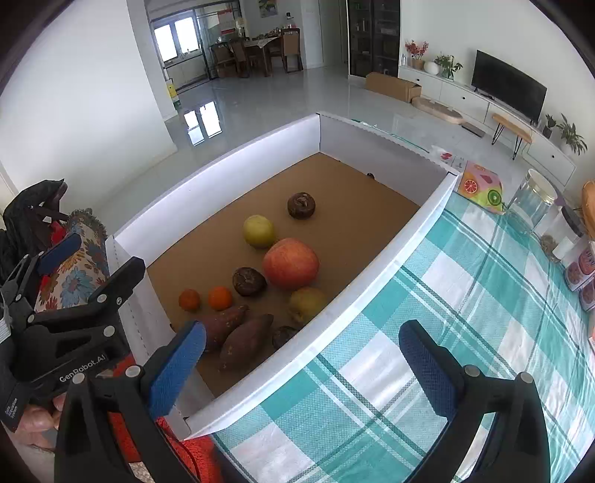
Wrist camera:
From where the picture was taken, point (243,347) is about 23.8 cm away.
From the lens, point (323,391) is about 23.6 cm away.
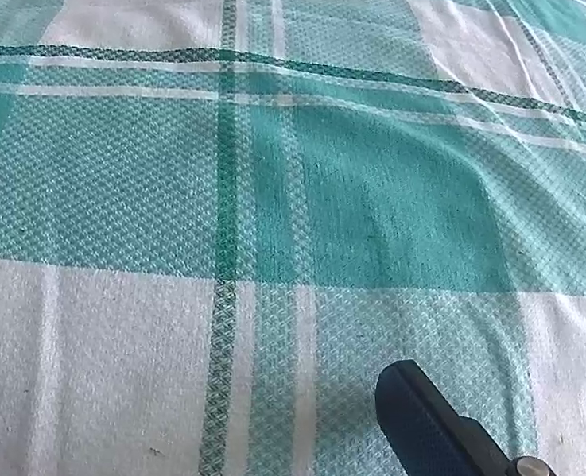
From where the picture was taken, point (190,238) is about 13.5 cm away.
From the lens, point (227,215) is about 14.1 cm away.
